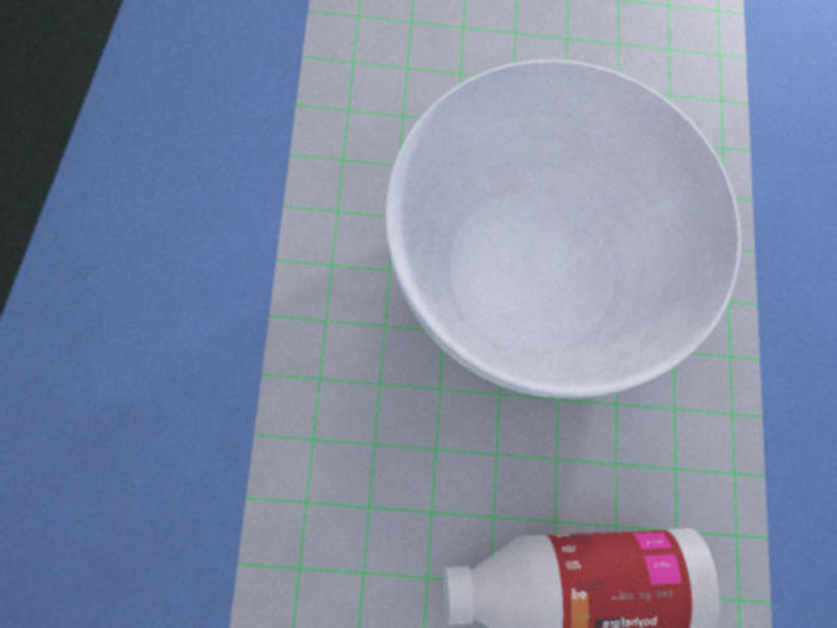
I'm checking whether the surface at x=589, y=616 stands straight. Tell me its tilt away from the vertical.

about 65 degrees

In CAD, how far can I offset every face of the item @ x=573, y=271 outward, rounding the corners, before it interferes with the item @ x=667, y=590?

about 7.8 centimeters

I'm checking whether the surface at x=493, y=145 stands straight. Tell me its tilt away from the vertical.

about 32 degrees

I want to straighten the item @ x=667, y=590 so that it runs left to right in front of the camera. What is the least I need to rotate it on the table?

about 2 degrees

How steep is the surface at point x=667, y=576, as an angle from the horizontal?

about 12 degrees

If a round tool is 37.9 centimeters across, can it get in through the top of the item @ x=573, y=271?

nope

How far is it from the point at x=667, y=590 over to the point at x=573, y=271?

about 20.5 centimeters

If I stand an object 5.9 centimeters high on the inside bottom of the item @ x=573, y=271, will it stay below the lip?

yep

